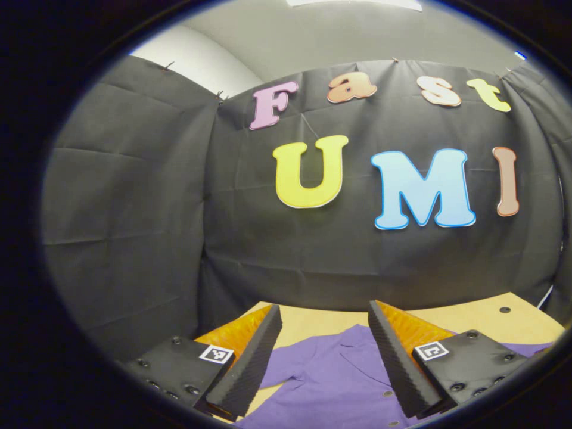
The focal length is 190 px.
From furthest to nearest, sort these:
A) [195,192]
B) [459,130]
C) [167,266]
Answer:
[195,192] > [167,266] > [459,130]

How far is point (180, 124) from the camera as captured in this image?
3.334 feet

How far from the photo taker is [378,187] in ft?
2.158

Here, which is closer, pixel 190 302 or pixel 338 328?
pixel 338 328

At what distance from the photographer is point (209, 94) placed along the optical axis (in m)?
1.207

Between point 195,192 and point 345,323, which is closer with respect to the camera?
point 345,323

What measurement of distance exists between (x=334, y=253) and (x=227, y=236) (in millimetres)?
603

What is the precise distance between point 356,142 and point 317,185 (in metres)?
0.274

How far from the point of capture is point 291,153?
0.882 m

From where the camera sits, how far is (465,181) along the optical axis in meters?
0.481

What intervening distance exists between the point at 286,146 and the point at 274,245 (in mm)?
544

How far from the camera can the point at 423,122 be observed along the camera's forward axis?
1.848 feet

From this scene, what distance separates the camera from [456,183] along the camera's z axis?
50.1 centimetres

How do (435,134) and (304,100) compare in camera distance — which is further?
(304,100)

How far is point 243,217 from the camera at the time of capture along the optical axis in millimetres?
979

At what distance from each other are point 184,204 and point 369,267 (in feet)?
3.565

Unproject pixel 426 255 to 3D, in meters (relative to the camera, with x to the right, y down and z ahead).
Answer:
(0.514, 0.175, 0.553)

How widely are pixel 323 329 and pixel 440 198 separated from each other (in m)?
0.712

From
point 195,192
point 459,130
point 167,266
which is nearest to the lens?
point 459,130

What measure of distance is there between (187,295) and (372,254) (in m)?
1.065

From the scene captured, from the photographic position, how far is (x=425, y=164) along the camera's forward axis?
0.568 metres

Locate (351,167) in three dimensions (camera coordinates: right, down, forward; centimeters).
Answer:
(26.1, -21.9, 72.0)

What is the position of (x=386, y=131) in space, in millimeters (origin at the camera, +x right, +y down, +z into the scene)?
(404, -406, 648)
